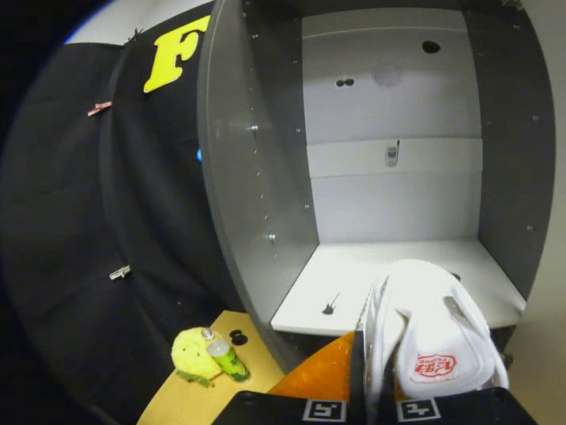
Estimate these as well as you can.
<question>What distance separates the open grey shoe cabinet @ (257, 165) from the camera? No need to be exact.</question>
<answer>Roughly 33 cm</answer>
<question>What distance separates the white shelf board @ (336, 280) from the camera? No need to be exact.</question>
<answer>Roughly 40 cm</answer>
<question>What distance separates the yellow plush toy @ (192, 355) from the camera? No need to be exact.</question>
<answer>Roughly 52 cm</answer>
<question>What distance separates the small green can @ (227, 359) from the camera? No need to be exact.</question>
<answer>Roughly 48 cm</answer>
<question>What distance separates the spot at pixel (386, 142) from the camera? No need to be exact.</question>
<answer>Roughly 45 cm</answer>
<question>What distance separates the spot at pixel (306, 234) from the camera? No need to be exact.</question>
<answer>Roughly 49 cm</answer>
